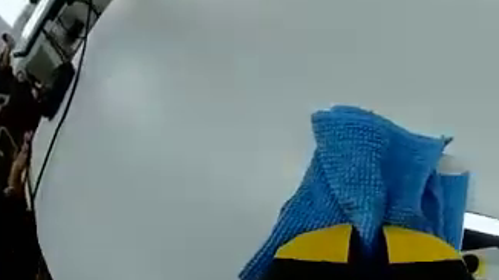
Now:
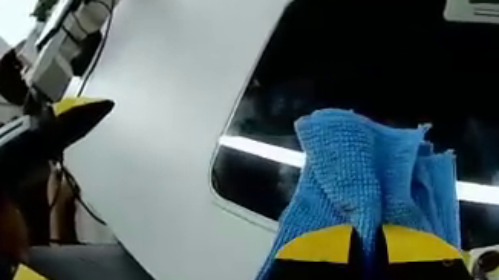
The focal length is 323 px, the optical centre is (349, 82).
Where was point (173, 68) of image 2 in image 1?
[151, 203]
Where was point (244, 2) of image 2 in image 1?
[247, 129]
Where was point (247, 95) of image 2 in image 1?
out of view
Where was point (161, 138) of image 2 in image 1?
out of view
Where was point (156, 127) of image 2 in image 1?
out of view
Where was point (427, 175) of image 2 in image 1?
moved
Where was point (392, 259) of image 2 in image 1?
on the gripper
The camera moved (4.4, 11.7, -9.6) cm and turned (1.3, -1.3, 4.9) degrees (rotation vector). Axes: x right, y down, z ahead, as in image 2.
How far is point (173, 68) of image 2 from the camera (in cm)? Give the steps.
In image 1: (151, 203)
Lens distortion: too large to triangulate
Depth by eye ≈ 28.5 cm
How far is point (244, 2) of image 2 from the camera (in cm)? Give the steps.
In image 1: (247, 129)
Lens distortion: too large to triangulate
Depth by eye ≈ 29.2 cm
